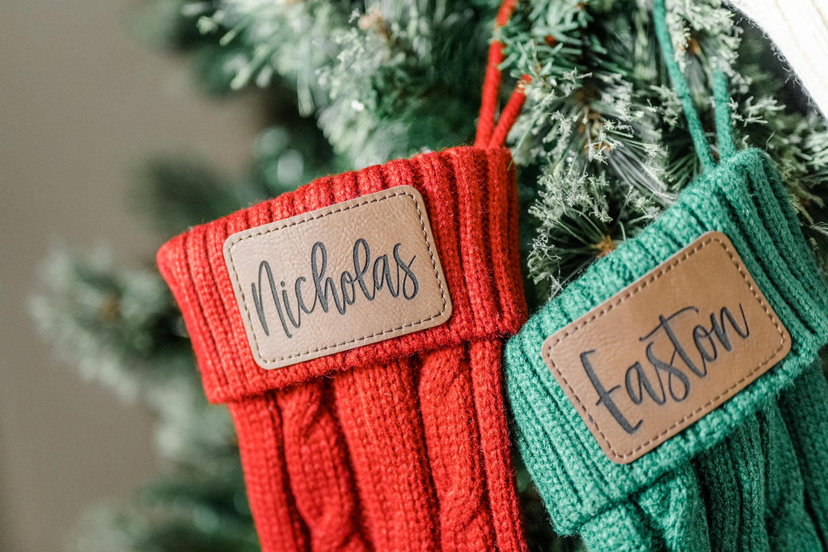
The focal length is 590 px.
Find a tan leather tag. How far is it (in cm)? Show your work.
Pixel: (668, 348)
Opposite edges: (579, 410), (755, 286)
Apparent size = √((755 − 579)² + (410 − 286)²) = 215 px
Real size ≈ 8.3 cm
Depth = focal length × real size ÷ apparent size = 590 × 8.3 ÷ 215 = 22.8 cm
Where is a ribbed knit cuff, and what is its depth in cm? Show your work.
Pixel: (455, 239)
Opposite edges: (184, 321), (515, 221)
Apparent size = √((515 − 184)² + (321 − 221)²) = 346 px
Real size ≈ 14.6 cm
Depth = focal length × real size ÷ apparent size = 590 × 14.6 ÷ 346 = 24.9 cm
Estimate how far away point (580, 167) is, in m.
0.27
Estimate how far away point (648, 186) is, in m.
0.27
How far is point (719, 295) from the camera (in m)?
0.23
